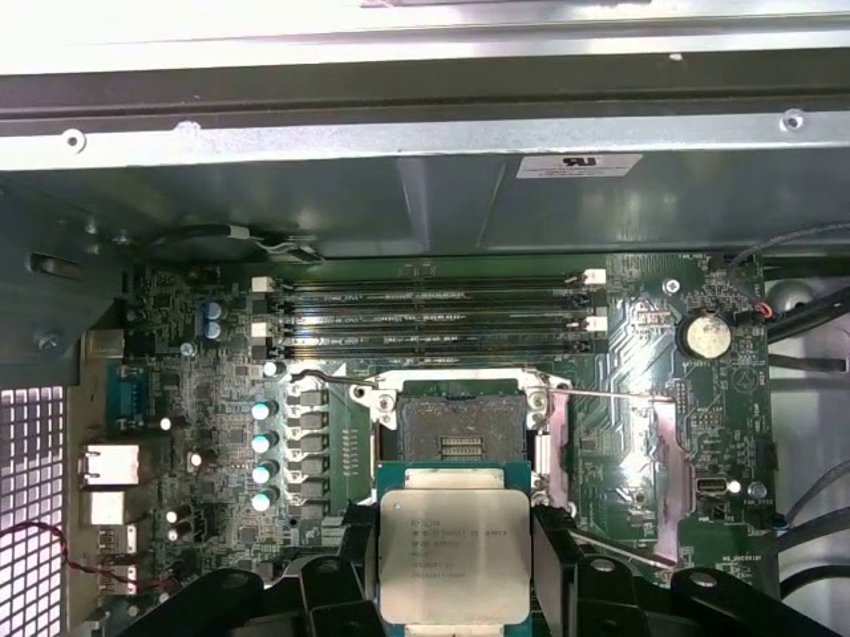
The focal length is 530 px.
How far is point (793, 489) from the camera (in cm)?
25.1
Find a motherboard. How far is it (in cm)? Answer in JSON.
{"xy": [267, 384], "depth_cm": 25.0}
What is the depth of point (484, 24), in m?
0.102
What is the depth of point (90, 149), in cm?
10.2
